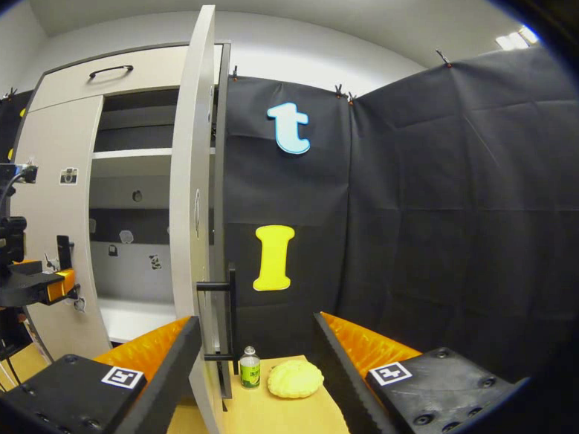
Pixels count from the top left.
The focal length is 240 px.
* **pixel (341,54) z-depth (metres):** 1.189
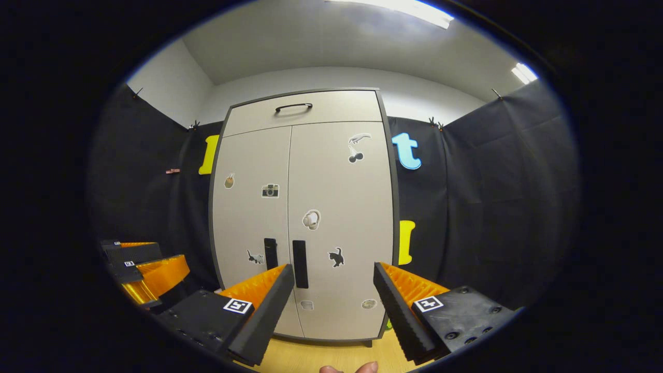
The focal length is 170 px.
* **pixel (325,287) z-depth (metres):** 0.351
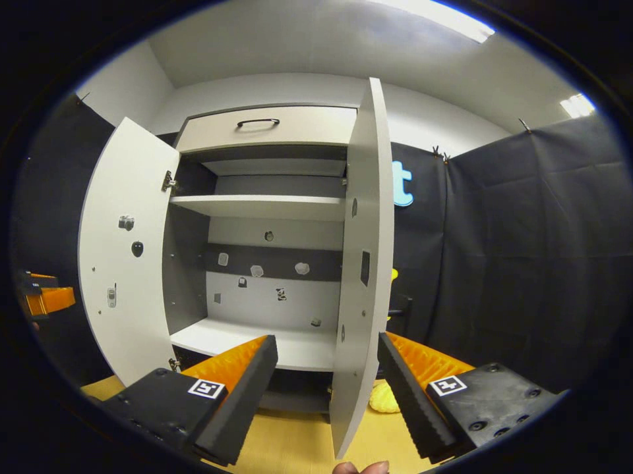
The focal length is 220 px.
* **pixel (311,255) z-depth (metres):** 0.720
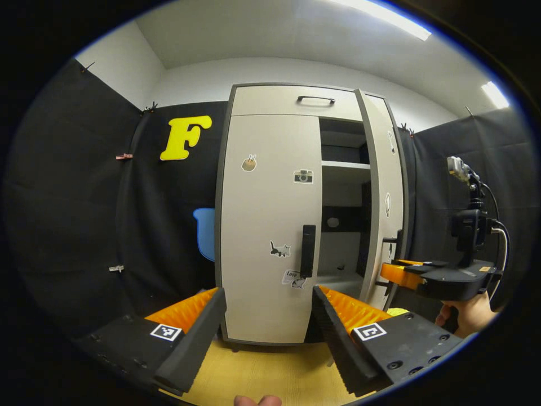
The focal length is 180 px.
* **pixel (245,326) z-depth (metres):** 0.443
